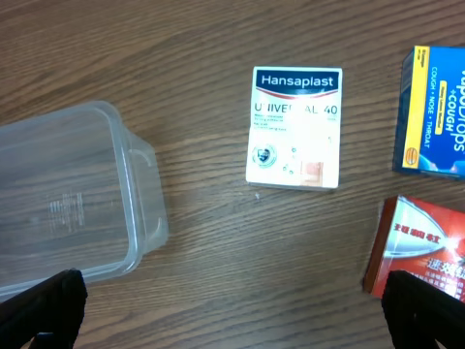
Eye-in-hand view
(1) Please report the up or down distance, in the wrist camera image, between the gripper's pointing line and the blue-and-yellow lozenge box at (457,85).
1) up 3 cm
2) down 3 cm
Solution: 1
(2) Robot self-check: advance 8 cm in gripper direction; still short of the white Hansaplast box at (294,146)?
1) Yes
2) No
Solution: 1
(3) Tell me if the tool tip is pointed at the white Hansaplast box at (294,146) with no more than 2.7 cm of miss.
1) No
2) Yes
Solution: 1
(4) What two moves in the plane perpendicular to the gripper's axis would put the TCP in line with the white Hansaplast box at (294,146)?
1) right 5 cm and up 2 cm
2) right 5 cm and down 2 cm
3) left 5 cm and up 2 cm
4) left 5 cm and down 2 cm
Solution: 2
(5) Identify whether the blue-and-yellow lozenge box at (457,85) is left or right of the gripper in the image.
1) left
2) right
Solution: 2
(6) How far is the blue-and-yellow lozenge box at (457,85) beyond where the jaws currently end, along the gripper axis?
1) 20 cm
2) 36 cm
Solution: 1
